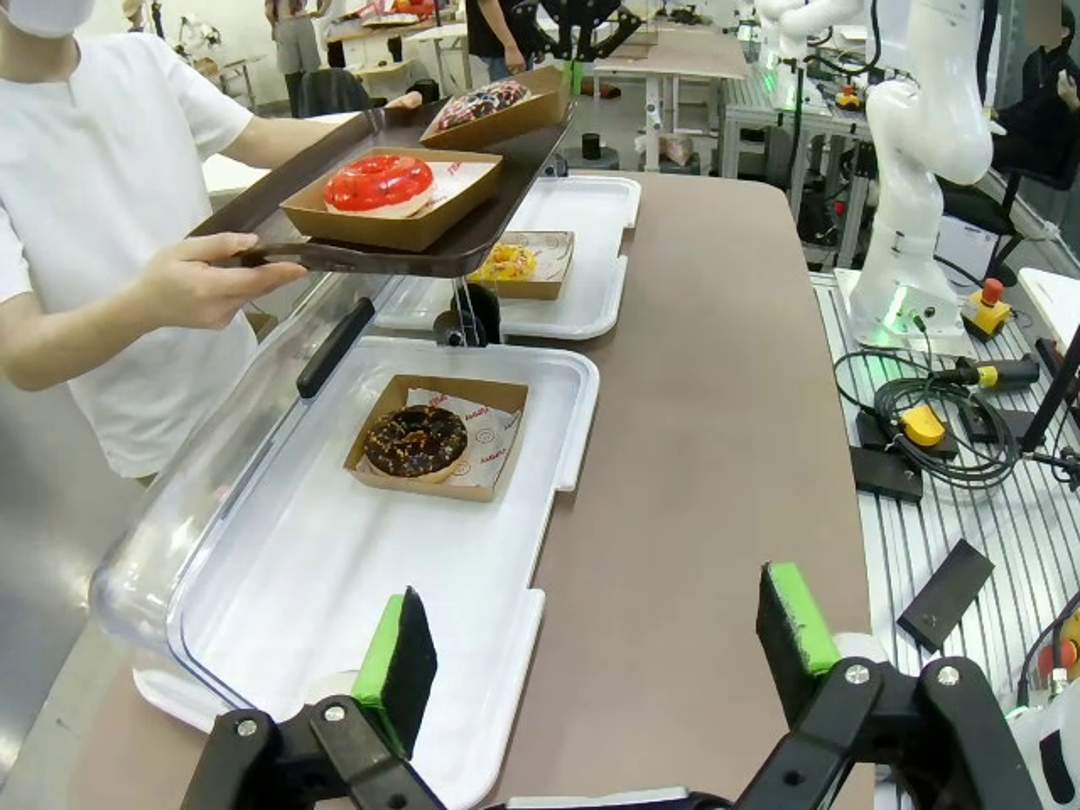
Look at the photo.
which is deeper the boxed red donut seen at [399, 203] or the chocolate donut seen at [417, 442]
chocolate donut
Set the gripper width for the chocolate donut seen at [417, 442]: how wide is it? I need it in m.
0.089
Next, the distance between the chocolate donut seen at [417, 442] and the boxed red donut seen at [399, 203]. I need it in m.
0.211
